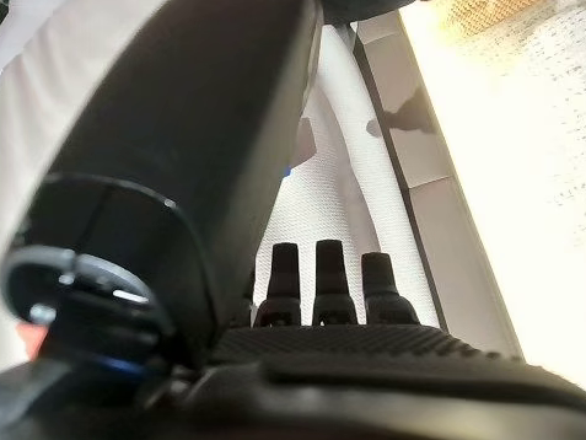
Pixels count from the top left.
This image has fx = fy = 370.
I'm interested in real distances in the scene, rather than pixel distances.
point-to-point distance the spot at pixel (490, 35)–the spot at pixel (322, 165) - 541 mm
point-to-point distance the spot at pixel (544, 310)–the spot at pixel (485, 17) - 499 mm
point-to-point distance the spot at pixel (585, 302)–the spot at pixel (576, 111) - 302 mm
camera range to the spot at pixel (576, 111) - 621 mm
deeper object, the spot at pixel (485, 17) vs the spot at pixel (322, 165) - the spot at pixel (485, 17)
farther-by the spot at pixel (490, 35) vs the spot at pixel (585, 302) - 138 mm
the spot at pixel (358, 121) depth (from camera) - 446 mm
the spot at pixel (544, 310) distance from viewpoint - 591 mm
